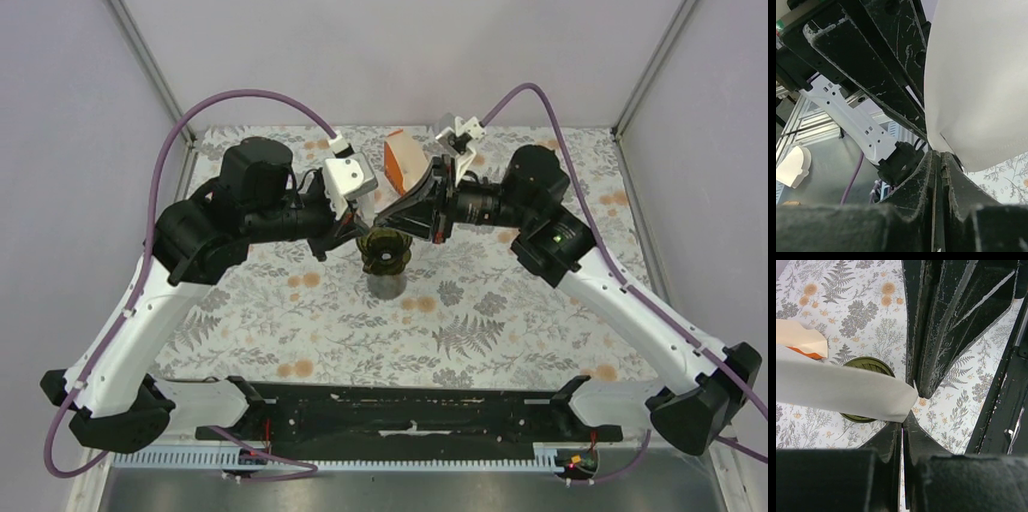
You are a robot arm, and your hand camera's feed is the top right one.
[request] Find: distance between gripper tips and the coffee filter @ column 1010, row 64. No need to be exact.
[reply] 7 centimeters.
